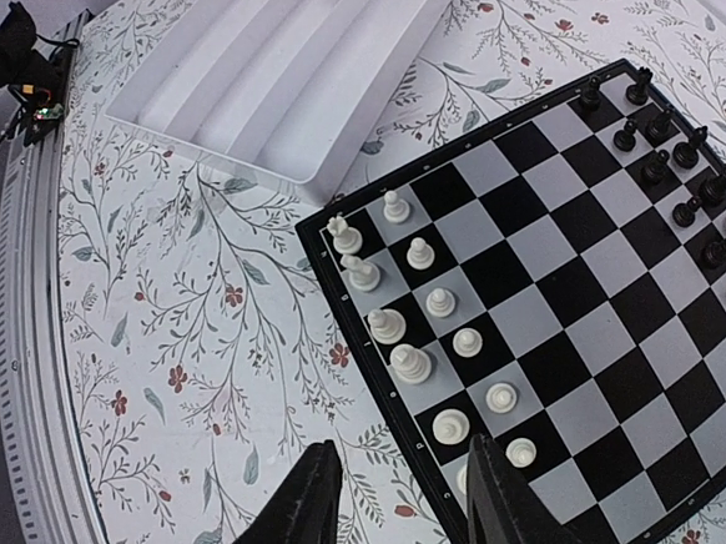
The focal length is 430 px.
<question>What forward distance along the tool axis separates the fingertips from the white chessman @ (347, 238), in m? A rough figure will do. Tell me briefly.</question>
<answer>Around 0.17m forward.</answer>
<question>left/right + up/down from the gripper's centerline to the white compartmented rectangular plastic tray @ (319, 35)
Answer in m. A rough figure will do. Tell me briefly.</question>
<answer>Just 0.06m to the left and 0.11m up.</answer>
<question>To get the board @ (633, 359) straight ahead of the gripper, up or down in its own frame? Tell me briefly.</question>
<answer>You'd move down.</answer>
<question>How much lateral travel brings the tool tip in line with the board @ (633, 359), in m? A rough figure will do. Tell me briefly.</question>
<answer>Looks like 0.13m to the right.</answer>
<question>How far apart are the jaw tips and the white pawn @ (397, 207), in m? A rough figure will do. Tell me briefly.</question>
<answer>My estimate: 0.18m.</answer>
